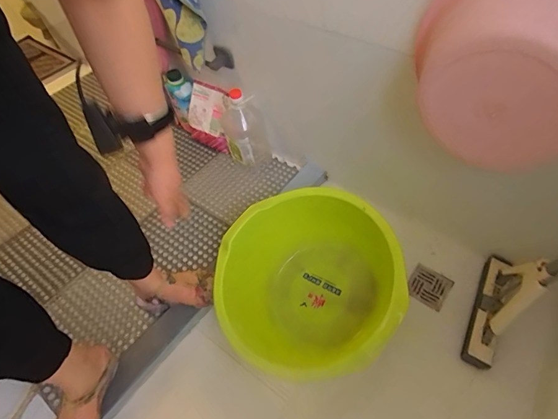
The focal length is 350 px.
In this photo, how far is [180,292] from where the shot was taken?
87.0cm

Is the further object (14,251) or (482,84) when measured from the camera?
(14,251)

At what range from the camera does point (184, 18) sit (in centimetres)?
94.0

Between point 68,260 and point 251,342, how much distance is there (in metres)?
0.632

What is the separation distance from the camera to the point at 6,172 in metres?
0.564

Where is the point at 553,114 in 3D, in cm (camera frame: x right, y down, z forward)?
(37.3, -12.8, 44.1)

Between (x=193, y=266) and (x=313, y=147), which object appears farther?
(x=313, y=147)

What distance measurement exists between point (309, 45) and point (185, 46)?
0.356 metres

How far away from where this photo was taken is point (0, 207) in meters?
1.195

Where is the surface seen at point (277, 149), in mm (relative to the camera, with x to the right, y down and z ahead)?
(0, -213, 1243)

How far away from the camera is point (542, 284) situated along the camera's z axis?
629 mm

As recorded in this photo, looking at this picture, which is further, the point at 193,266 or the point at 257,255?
the point at 193,266

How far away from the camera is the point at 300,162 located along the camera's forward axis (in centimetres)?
122.4

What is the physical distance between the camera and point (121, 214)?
2.300 ft

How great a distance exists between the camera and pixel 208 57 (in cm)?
105.9

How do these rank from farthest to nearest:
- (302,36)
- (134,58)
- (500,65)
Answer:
(302,36) → (500,65) → (134,58)

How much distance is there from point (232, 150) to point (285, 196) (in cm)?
41.9

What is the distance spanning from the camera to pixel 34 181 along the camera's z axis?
58.2 centimetres

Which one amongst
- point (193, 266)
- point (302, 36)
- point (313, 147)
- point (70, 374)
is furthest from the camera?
point (313, 147)

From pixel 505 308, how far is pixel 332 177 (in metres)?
0.649

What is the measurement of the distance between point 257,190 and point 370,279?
503 mm

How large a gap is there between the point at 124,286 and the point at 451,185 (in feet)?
3.201

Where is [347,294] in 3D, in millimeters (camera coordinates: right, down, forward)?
(179, 219, 880)
